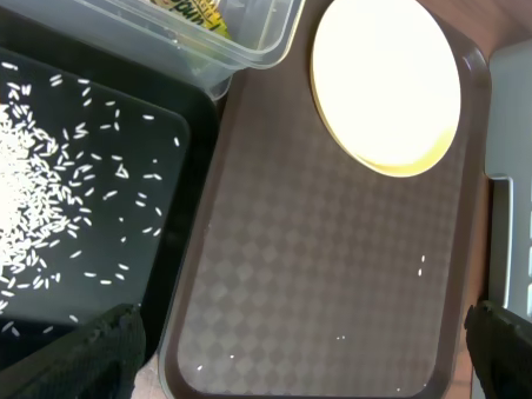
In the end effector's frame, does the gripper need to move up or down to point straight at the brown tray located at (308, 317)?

You'd move down.

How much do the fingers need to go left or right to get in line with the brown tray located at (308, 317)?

Something like 5 mm right.

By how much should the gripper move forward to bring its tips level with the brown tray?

Around 176 mm to go.

